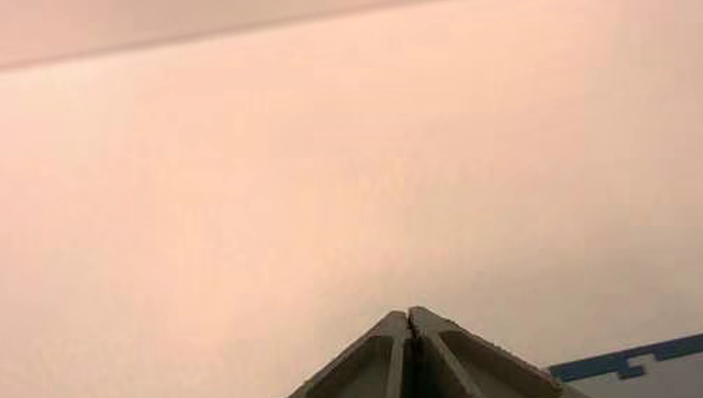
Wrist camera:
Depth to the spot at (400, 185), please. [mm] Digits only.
488

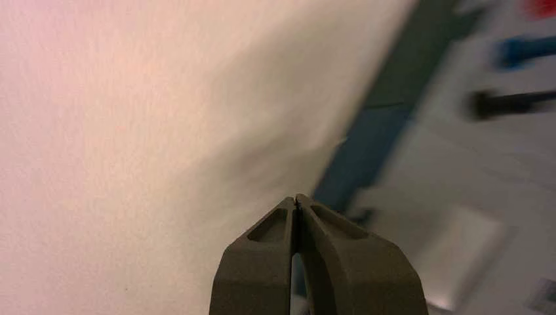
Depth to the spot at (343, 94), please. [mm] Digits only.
201

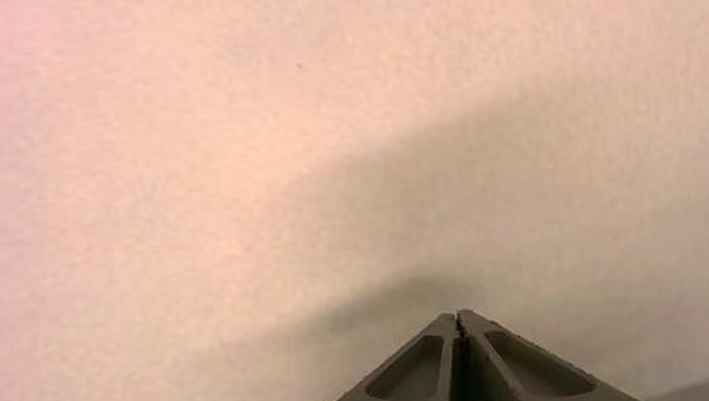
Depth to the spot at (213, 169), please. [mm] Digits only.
247

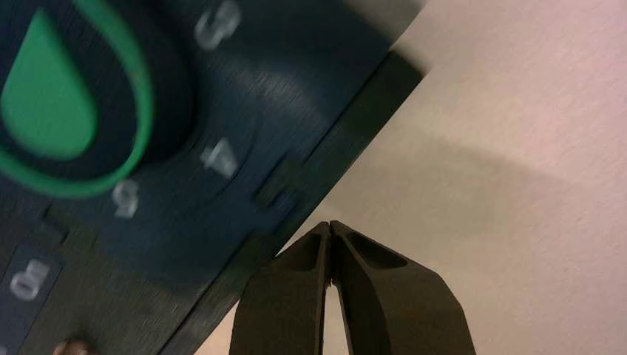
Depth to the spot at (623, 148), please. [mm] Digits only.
160

